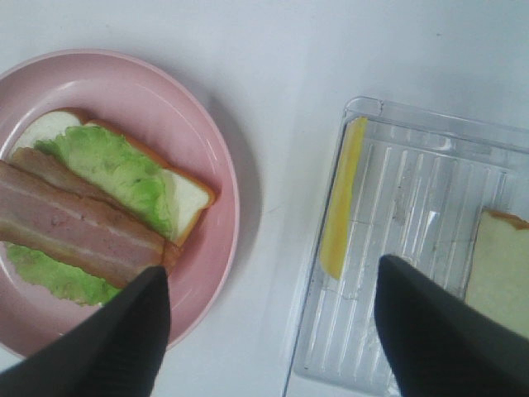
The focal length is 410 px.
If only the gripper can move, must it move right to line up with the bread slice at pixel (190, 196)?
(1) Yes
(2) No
(2) No
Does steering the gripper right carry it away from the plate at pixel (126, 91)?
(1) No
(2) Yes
(2) Yes
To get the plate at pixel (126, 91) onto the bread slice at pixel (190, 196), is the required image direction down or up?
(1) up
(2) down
(2) down
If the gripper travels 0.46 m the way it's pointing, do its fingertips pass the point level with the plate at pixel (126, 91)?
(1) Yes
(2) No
(1) Yes
